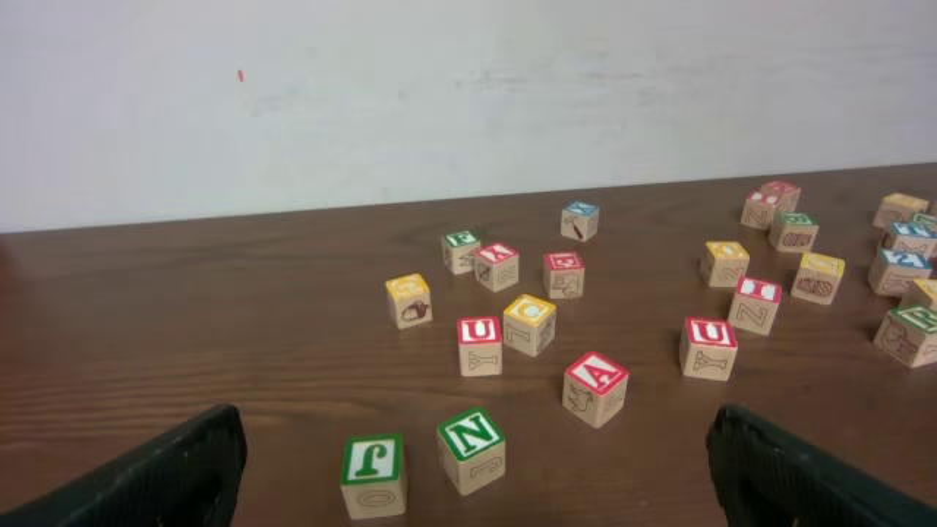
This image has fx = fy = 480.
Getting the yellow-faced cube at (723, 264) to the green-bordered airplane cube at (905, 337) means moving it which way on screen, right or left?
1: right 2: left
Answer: 1
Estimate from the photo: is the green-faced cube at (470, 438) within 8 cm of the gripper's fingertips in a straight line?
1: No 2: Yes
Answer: 1
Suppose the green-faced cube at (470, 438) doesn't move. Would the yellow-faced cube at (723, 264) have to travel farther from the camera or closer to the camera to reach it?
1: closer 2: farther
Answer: 1
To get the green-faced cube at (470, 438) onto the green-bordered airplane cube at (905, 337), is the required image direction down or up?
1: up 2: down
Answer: 1
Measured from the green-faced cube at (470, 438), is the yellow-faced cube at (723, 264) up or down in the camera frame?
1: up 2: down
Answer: 1
